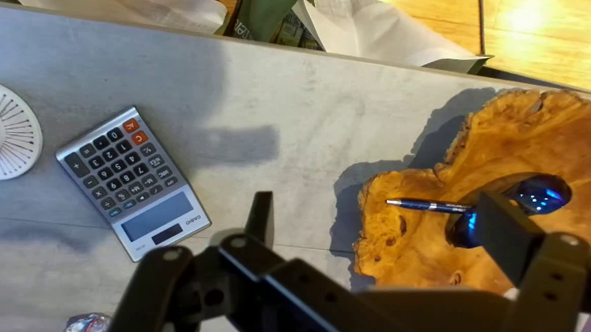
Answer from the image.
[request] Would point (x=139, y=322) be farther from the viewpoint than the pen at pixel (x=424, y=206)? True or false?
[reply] false
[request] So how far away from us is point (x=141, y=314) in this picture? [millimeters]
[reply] Somewhere near 87 mm.
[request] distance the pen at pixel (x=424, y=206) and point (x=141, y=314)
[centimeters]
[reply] The distance is about 35.2 cm.
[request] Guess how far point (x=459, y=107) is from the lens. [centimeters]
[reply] About 38.5 cm.
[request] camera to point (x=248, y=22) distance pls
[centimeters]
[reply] 89.3 cm, roughly.
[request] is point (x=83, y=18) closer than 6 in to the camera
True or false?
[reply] false
